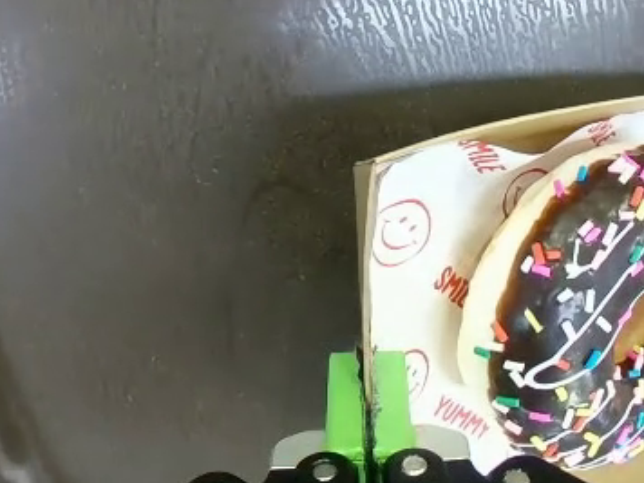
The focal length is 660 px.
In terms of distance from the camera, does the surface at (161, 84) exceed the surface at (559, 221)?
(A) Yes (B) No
(A)
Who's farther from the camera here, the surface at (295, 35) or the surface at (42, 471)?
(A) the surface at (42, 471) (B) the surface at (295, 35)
(A)
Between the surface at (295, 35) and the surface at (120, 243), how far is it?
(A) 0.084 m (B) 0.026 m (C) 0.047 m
(A)
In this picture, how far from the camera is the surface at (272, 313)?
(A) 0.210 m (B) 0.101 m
(A)
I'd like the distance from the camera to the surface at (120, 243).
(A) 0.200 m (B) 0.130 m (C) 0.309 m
(A)
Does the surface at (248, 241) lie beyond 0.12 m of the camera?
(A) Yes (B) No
(A)
